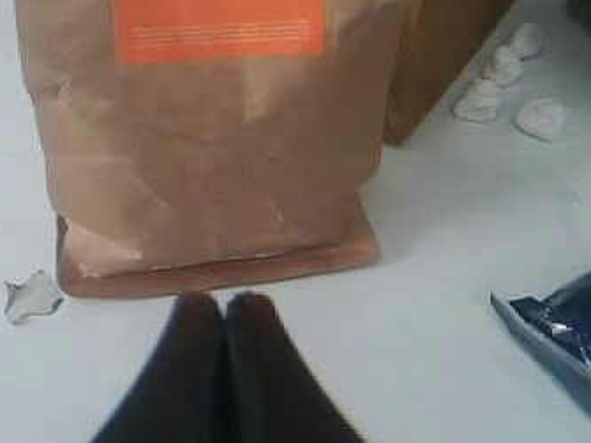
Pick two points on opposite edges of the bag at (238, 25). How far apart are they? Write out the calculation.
Actual size: about 12.5 cm
Edge pixels: (21, 51), (407, 6)
Apparent size = sqrt((407 - 21)^2 + (51 - 6)^2) = 389 px
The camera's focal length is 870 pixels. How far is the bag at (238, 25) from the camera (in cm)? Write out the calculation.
Depth = focal length * actual size / apparent size = 870 * 12.5 / 389 = 28.0 cm
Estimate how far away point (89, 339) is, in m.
0.309
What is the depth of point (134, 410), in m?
0.086
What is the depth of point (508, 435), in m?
0.280
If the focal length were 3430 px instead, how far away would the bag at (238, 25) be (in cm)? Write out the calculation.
Depth = focal length * actual size / apparent size = 3430 * 12.5 / 389 = 110.2 cm
